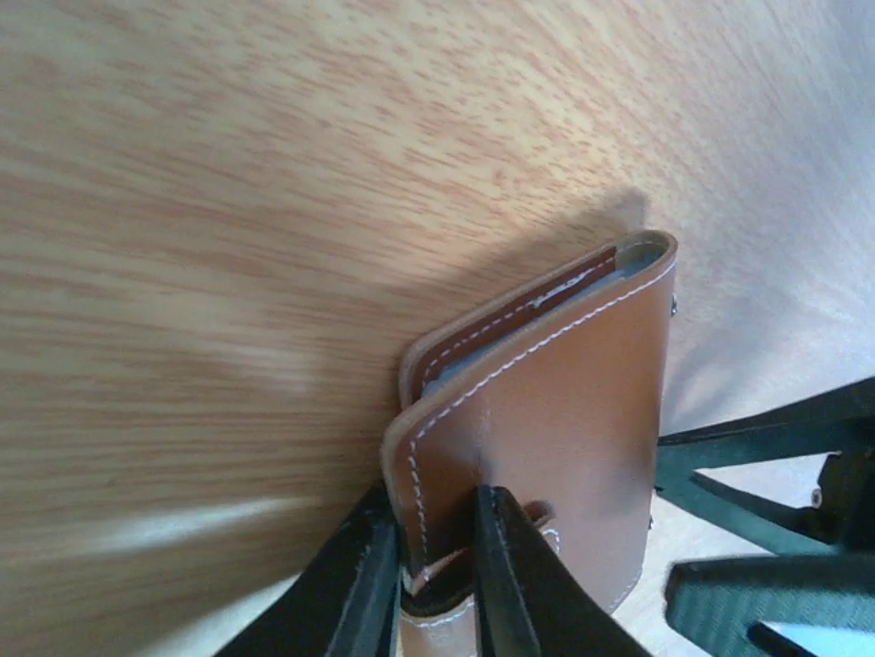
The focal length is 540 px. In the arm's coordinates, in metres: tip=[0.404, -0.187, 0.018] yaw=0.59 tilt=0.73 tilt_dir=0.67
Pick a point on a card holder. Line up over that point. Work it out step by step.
Card holder: pixel (529, 397)
Where the gripper would land: (436, 514)
Error right in the picture ≈ 0.015 m
Error up in the picture ≈ 0.021 m
Picture right, in the arm's axes = (cos(yaw), sin(yaw)) = (cos(0.59), sin(0.59)) = (0.831, 0.556)
Picture up, in the arm's axes = (-sin(yaw), cos(yaw)) = (-0.556, 0.831)
Move = error right · picture right + error up · picture up = 0.015 · (0.831, 0.556) + 0.021 · (-0.556, 0.831) = (0.001, 0.026) m
Goal = tip + move = (0.404, -0.187) + (0.001, 0.026) = (0.405, -0.161) m
Distance to move = √(0.001² + 0.026²) = 0.026 m
Lined up to begin with (within 0.02 m)? 0.026 ≥ 0.02, so no
